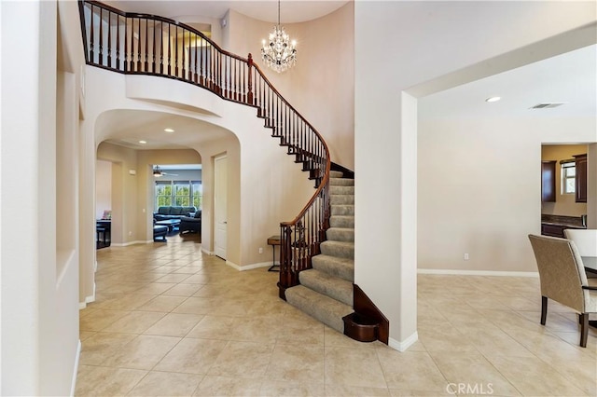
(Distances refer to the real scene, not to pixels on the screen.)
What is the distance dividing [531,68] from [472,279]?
3.36 meters

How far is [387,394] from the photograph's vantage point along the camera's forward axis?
1810 mm

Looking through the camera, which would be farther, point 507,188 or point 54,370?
point 507,188

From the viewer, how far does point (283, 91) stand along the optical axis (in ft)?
21.9

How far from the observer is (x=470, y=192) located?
4.64 metres

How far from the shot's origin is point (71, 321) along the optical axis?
1844 mm

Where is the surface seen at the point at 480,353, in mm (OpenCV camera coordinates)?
(1687, 1437, 2295)

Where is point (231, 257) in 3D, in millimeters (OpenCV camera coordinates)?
(-1416, 1258, 5266)

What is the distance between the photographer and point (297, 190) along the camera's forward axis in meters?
5.59

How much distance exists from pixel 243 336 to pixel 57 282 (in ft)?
5.55

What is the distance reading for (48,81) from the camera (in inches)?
43.8

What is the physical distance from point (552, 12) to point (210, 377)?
3.36 m

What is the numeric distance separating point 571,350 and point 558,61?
9.44ft

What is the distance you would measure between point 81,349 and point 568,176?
932cm

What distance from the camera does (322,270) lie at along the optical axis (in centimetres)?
351

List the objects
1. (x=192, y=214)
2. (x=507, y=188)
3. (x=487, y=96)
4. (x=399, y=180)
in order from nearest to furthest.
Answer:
(x=399, y=180)
(x=487, y=96)
(x=507, y=188)
(x=192, y=214)

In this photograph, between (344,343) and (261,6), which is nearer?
(344,343)

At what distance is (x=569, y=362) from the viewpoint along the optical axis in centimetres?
217

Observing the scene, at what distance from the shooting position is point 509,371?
81.4 inches

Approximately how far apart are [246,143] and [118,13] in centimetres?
266

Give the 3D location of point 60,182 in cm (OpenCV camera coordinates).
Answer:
(-193, -13, 201)

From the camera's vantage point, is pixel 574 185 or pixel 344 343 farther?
pixel 574 185

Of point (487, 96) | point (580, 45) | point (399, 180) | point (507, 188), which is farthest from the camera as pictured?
point (507, 188)
